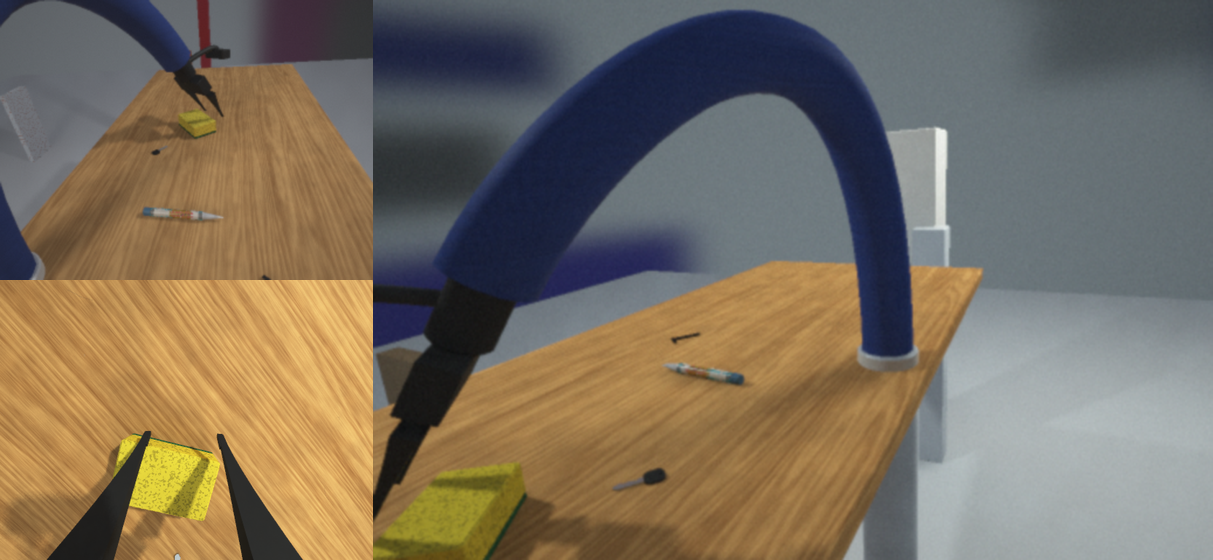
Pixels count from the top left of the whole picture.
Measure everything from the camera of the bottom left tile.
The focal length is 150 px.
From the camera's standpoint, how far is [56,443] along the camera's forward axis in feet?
0.603

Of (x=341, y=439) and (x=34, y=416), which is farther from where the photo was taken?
(x=341, y=439)

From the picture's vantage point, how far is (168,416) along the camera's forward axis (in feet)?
0.615

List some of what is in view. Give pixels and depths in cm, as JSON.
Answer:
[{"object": "sponge", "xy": [171, 478], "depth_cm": 15.6}]

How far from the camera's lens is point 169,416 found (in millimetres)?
188

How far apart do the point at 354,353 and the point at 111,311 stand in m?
0.309

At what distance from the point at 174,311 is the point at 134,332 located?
0.177 feet

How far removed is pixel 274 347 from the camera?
0.610ft

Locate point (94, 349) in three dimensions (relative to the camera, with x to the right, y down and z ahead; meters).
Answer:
(-0.110, -0.084, 0.176)

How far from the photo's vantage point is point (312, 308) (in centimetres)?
18.4

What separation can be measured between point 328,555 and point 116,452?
1.113 feet

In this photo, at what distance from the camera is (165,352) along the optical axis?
180 mm

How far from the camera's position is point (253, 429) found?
19.4 centimetres

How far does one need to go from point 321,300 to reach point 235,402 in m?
0.165

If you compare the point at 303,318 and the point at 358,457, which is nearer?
the point at 303,318

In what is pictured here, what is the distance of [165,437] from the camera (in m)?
0.190

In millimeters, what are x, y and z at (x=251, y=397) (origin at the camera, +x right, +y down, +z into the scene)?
(84, -29, 190)

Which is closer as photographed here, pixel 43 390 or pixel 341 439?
pixel 43 390
